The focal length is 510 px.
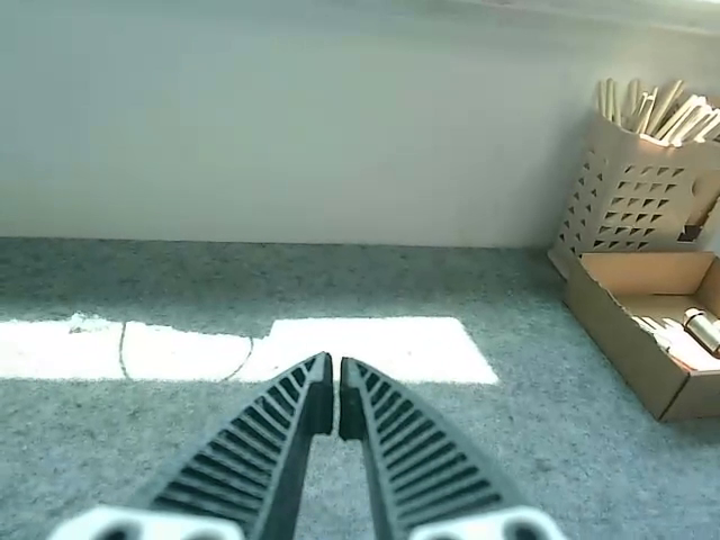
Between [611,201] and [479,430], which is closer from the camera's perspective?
[479,430]

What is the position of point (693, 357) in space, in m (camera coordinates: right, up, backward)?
(0.269, -0.073, -0.428)

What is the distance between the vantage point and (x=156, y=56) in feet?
1.305

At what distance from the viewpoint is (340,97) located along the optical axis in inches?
17.22

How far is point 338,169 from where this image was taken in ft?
1.566

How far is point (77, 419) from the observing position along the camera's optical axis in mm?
317

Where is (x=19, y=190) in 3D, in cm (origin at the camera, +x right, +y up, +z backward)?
(-31.0, 7.0, -44.6)

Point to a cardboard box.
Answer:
(630, 305)

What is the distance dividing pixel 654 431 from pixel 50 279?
1.593 feet

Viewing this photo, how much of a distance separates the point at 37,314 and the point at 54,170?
13.2 cm

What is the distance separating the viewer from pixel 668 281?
49.1cm

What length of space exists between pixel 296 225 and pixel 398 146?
0.419 feet

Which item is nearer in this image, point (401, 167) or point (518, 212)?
point (401, 167)

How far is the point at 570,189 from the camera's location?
0.521m

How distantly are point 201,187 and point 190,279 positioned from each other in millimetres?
88

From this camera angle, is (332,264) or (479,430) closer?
(479,430)

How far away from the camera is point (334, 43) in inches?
16.16

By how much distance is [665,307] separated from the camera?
0.484m
